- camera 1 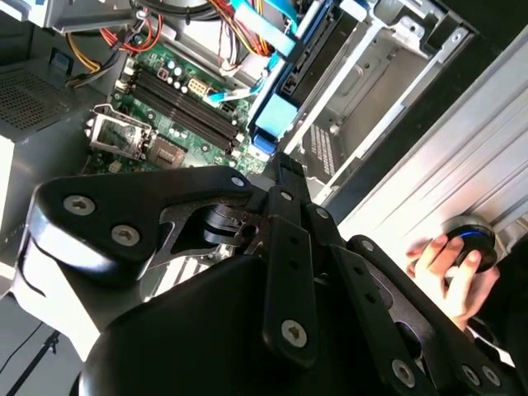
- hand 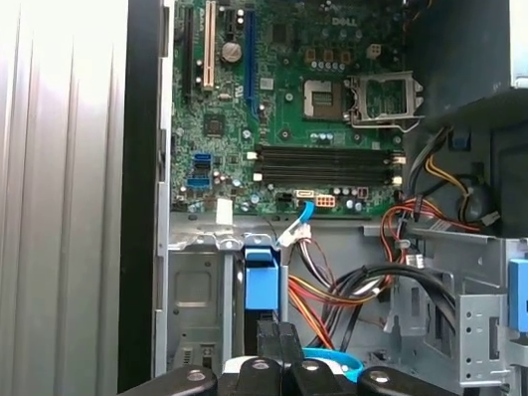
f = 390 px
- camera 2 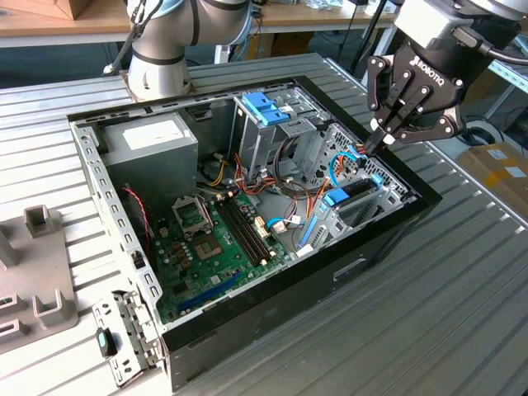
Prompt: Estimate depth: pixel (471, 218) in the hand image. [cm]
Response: 44cm

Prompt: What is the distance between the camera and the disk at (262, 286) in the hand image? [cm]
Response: 26cm

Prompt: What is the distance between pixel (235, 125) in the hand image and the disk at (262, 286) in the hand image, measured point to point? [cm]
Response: 20cm

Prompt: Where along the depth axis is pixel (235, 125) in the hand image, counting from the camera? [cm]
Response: 40cm

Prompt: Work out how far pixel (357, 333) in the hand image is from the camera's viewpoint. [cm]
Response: 43cm

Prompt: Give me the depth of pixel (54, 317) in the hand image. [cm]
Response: 40cm

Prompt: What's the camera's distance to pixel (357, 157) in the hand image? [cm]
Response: 41cm

